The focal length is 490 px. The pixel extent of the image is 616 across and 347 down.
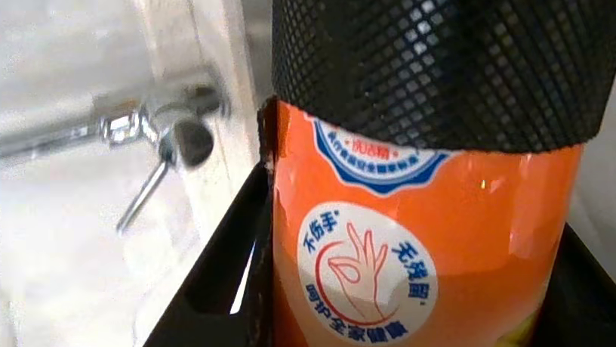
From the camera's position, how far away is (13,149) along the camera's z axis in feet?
1.23

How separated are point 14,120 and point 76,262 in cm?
17.0

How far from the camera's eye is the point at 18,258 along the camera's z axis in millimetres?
530

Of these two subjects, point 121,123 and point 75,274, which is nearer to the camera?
point 121,123

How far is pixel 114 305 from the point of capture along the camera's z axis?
59.5 centimetres

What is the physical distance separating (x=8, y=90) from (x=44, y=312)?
264 millimetres

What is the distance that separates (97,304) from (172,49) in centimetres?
31.7

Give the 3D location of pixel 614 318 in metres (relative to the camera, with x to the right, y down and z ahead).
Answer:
(0.056, 0.027, 0.085)

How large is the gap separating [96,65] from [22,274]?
0.814 feet

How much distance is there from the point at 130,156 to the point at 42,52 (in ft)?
0.39

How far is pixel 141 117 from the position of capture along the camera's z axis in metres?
0.39

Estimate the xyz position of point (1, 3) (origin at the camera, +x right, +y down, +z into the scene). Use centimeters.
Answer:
(-24.8, -13.8, 42.0)

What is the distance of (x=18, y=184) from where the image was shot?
49.1 cm

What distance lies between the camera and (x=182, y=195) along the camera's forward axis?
541 millimetres

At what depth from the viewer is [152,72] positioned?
479mm

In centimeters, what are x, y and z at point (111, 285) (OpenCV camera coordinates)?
(-22.7, 13.0, 58.0)

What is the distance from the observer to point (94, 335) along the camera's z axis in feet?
2.00

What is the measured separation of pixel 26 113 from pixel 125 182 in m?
0.11

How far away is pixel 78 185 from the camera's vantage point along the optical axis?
0.51 meters
